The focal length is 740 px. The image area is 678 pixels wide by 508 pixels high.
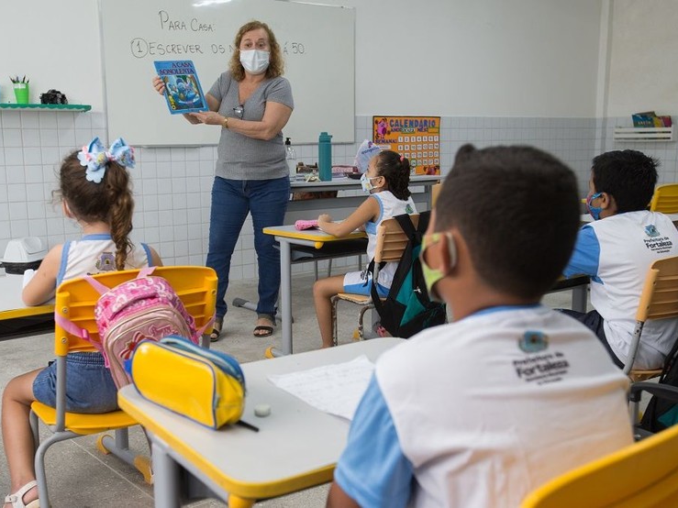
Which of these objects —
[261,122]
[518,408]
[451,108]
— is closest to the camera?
[518,408]

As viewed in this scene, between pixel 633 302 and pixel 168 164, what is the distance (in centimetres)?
371

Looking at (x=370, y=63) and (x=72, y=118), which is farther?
(x=370, y=63)

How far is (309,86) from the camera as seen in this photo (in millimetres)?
5861

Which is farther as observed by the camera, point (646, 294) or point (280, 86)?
point (280, 86)

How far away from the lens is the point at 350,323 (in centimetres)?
458

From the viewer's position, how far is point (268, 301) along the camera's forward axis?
171 inches

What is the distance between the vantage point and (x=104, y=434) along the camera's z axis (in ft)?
9.12

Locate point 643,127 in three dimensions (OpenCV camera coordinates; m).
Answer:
(3.24, -1.34, 7.90)

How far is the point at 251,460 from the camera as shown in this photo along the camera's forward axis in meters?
1.07

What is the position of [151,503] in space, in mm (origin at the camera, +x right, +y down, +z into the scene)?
(-591, 790, 2327)

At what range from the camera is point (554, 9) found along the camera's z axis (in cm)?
764

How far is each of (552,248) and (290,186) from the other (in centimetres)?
360

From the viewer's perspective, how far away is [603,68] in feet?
26.8

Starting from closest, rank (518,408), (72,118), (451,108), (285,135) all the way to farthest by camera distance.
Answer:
(518,408), (72,118), (285,135), (451,108)

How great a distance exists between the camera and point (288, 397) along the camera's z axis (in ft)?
4.37

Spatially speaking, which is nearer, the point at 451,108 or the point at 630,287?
the point at 630,287

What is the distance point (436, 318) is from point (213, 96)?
1932mm

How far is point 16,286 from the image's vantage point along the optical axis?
2.30 meters

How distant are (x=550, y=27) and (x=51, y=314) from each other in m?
6.75

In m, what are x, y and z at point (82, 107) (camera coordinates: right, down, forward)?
(-1.64, -0.93, 4.70)

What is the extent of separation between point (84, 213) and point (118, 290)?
49 centimetres

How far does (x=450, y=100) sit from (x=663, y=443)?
625cm
